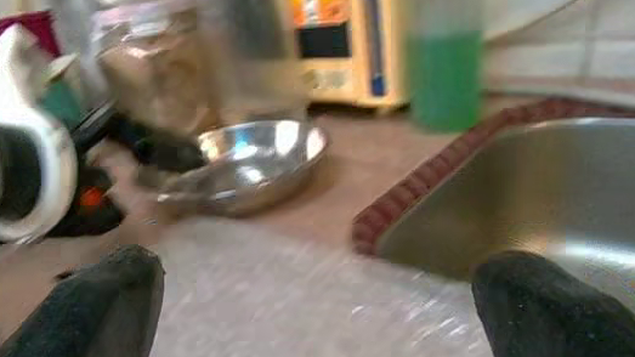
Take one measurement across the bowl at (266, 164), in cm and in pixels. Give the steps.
Actual size: about 12.4 cm
Opposite edges: (162, 185), (324, 153)
Size in pixels = sqrt((324 - 162)^2 + (185 - 153)^2) = 165 px
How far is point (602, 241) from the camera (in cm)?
45.8
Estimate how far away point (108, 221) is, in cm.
30.9
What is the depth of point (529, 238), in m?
0.477
